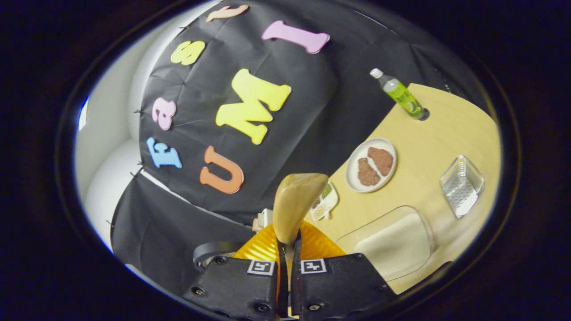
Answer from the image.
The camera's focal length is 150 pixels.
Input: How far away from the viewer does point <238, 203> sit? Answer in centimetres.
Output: 88.6 centimetres
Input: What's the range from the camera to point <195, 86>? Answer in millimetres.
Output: 549 millimetres
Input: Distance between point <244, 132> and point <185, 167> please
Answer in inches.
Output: 20.7 inches
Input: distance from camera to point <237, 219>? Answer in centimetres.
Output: 95.0 centimetres
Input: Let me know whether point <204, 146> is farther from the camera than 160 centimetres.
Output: no
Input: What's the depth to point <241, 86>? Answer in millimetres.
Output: 556 millimetres
